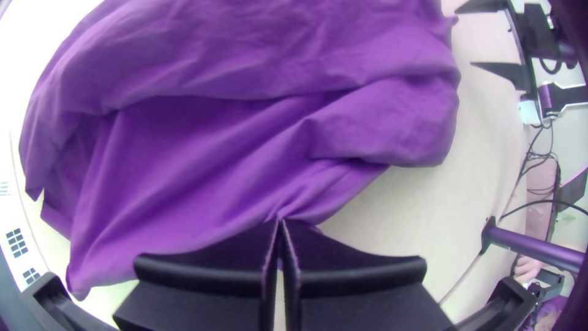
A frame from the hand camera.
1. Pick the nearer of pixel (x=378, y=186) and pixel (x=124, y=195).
pixel (x=124, y=195)
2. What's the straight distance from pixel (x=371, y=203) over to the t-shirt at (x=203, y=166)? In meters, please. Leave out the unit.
0.143
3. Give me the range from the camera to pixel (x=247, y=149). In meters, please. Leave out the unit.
0.134
